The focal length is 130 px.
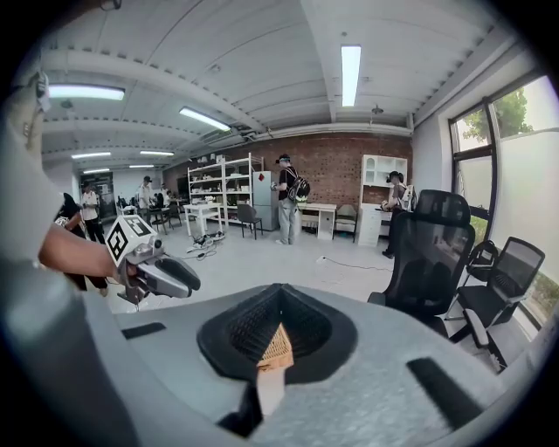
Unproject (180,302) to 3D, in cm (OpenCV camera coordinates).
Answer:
(-111.4, 90.2, 113.2)

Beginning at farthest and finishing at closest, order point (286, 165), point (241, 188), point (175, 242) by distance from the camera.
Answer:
1. point (241, 188)
2. point (175, 242)
3. point (286, 165)

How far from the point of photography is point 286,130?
284.0cm

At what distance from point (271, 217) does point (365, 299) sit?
2.66m

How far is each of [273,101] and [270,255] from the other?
305.0 cm

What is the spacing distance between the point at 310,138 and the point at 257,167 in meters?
1.75

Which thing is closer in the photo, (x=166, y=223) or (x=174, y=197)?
(x=166, y=223)

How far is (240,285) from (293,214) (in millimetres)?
1553

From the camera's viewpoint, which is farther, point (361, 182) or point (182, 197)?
point (182, 197)

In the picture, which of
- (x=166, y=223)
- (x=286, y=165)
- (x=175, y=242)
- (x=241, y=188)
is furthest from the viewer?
(x=166, y=223)

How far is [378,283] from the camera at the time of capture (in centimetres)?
140.2

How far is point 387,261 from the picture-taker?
1.84m

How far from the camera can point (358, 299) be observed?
1214 millimetres

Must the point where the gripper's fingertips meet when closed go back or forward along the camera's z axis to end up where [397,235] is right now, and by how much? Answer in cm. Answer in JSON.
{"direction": "forward", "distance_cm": 50.0}

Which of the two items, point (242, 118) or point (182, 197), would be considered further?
point (182, 197)

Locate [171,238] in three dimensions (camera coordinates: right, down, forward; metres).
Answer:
(-2.840, 0.441, 2.881)

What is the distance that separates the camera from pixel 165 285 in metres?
0.16

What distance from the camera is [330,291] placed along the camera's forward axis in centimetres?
138.4

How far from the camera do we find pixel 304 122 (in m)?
3.06

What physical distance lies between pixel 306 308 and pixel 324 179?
3473 millimetres

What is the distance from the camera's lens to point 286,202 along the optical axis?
7.750ft

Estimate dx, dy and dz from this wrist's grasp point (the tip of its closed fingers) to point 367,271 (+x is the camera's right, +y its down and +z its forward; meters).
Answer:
(1.296, 0.674, 1.575)

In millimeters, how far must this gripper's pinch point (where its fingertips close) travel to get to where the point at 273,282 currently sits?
1648

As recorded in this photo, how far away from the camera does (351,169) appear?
2839mm

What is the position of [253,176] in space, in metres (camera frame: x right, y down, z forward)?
(-0.682, -1.174, 3.287)

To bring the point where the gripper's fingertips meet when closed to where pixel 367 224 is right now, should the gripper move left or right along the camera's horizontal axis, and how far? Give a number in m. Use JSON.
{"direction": "right", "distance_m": 1.774}

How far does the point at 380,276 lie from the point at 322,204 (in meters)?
2.06
